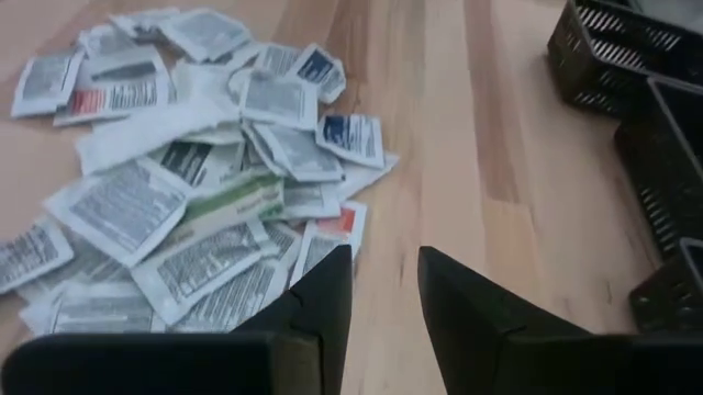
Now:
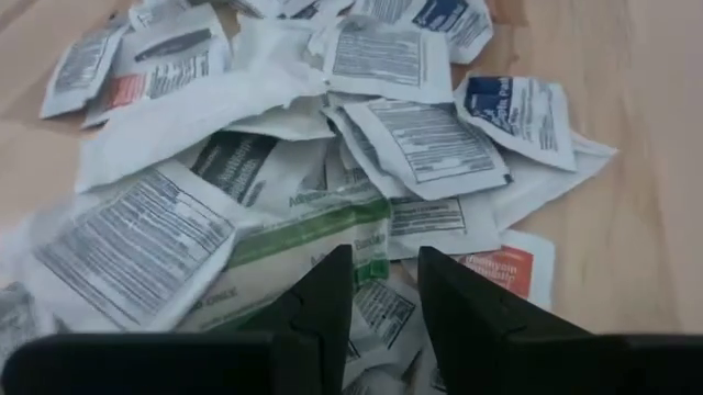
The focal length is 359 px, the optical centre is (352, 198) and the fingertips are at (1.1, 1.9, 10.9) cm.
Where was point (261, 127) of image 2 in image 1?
[201, 137]
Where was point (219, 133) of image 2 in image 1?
[175, 142]
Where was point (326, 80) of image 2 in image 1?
[241, 111]
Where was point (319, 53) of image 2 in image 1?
[236, 91]
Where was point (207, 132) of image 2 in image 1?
[166, 137]
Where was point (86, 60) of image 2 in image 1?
[52, 76]
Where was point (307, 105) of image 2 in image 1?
[228, 125]
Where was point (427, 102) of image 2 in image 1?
[303, 129]
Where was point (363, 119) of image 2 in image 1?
[265, 134]
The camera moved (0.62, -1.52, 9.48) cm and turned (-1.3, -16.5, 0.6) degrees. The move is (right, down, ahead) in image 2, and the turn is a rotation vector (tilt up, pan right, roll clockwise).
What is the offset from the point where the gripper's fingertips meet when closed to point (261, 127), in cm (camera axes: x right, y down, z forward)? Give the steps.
Same point in image 1: (201, 137)
Lens distortion: small
With the camera's turn undone = (201, 137) rotated by (1.3, 16.5, -0.6) degrees = (311, 134)
Disparity in x = 311 - 261 = 50 px
Pixels from centre = 311 - 352 = -41 px
Depth = (focal length * move right - pixels from centre * move ahead) / disparity = (359 * 0.62 - (-41) * 9.48) / 50 = (222.58 - (-388.68)) / 50 = 611.26 / 50 = 12.2 cm
Right of the camera = (x - centre x) * depth / focal length = (261 - 352) * 12.2 / 359 = -3.1 cm
Down from the camera = (y - centre y) * depth / focal length = (127 - 198) * 12.2 / 359 = -2.4 cm
From the fingertips = (right, down, depth) - fingertips = (-3.1, -2.4, 12.2) - (1.1, 1.9, 10.9) = (-4.2, -4.3, 1.3) cm
Between the fingers? no
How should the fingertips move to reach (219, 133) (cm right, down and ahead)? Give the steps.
Same point in image 1: (175, 142)
Lens distortion: small
With the camera's turn undone = (175, 142) rotated by (1.3, 16.5, -0.6) degrees = (289, 140)
Disparity in x = 289 - 219 = 70 px
Pixels from centre = 289 - 352 = -63 px
Depth = (focal length * move right - pixels from centre * move ahead) / disparity = (359 * 0.62 - (-63) * 9.48) / 70 = (222.58 - (-597.24)) / 70 = 819.82 / 70 = 11.7 cm
Right of the camera = (x - centre x) * depth / focal length = (219 - 352) * 11.7 / 359 = -4.3 cm
Down from the camera = (y - centre y) * depth / focal length = (133 - 198) * 11.7 / 359 = -2.1 cm
From the fingertips = (right, down, depth) - fingertips = (-4.3, -2.1, 11.7) - (1.1, 1.9, 10.9) = (-5.4, -4.0, 0.8) cm
Between the fingers? no
